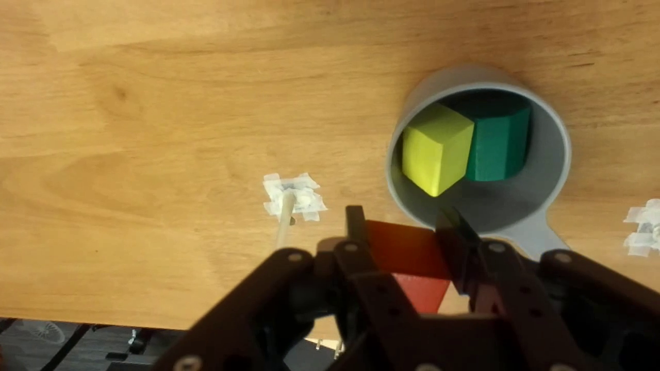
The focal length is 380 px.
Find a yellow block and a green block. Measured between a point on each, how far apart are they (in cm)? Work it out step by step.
Yellow block: at (439, 130), depth ≈ 18.9 cm
Green block: at (498, 110), depth ≈ 19.5 cm
Offset across the image ≈ 3.4 cm
Depth offset = 19.5 - 18.9 = 0.6 cm
Straight-line distance = √(offset across the image² + depth offset²) = √(3.4² + 0.6²) = 3.5 cm
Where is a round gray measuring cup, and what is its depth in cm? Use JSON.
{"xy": [502, 206], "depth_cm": 21.2}
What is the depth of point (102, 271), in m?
0.383
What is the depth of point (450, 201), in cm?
22.6
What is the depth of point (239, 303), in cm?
9.7
